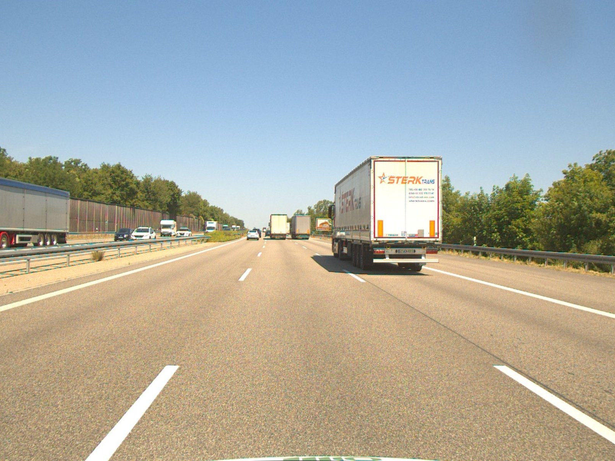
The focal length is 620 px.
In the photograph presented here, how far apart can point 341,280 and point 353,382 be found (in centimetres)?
1288

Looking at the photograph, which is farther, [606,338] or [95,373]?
[606,338]

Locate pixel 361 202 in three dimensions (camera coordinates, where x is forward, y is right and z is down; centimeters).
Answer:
(2493, 216, -108)

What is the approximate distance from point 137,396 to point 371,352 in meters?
3.25

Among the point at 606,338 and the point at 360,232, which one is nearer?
the point at 606,338

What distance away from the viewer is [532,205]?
45.9 meters

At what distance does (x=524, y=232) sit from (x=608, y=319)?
3511cm

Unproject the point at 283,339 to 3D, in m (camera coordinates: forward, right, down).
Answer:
(8.75, -0.33, 1.46)

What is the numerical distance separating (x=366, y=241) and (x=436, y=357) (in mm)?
16210

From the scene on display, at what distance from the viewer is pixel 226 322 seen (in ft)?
33.7

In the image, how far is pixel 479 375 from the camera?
668 cm

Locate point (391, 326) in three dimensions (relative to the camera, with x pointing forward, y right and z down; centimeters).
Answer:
(1010, 137, 149)

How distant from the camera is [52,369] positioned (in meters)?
6.66

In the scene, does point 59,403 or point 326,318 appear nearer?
point 59,403

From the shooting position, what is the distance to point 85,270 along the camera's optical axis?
2198 centimetres

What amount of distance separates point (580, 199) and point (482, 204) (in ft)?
46.4

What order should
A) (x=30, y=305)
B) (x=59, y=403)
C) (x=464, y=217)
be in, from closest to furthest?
(x=59, y=403) < (x=30, y=305) < (x=464, y=217)

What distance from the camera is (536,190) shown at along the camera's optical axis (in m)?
49.0

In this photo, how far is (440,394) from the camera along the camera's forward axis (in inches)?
233

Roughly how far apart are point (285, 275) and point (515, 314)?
34.5 feet

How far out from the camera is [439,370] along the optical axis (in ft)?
22.8

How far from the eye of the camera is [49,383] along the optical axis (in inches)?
239

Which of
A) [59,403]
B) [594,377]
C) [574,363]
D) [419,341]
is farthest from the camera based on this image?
[419,341]
